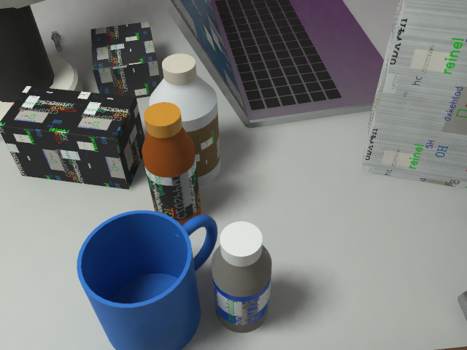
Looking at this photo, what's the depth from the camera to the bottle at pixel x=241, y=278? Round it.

35 centimeters

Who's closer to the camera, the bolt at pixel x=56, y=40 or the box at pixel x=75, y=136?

The box

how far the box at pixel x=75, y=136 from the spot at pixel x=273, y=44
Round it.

32 centimeters

